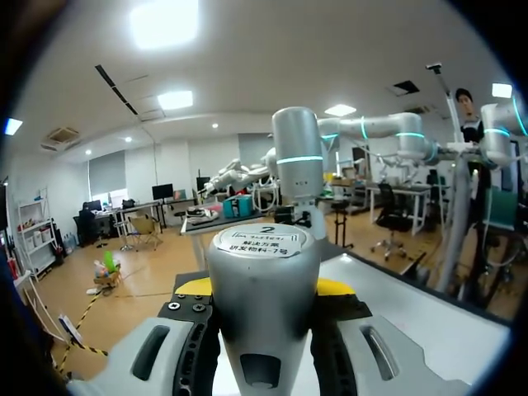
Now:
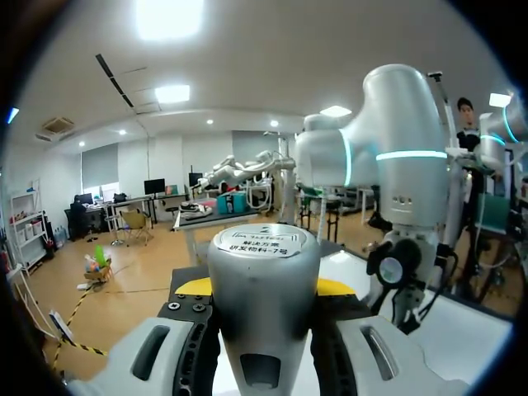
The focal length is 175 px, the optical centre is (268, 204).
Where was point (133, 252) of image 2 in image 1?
[142, 256]
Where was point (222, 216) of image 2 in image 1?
[228, 220]
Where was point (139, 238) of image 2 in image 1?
[148, 243]
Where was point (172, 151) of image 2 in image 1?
[179, 156]
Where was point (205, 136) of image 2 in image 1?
[210, 140]
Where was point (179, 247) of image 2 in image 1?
[187, 252]
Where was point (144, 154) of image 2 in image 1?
[151, 160]
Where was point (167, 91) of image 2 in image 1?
[169, 97]
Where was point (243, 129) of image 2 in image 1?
[249, 131]
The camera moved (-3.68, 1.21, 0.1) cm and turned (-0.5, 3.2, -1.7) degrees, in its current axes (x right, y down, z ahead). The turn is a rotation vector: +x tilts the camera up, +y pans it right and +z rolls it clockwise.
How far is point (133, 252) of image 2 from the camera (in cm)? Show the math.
Same point in image 1: (142, 256)
Lens distortion: too large to triangulate
Depth ≈ 229.1 cm
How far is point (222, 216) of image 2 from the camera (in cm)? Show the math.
Same point in image 1: (228, 220)
Lens distortion: small
Without the rotation = (228, 220) rotated by (0.5, -3.2, 1.7) degrees = (217, 217)
Parallax in x = 217 − 222 = -5 px, too small to triangulate
Depth ≈ 143.4 cm
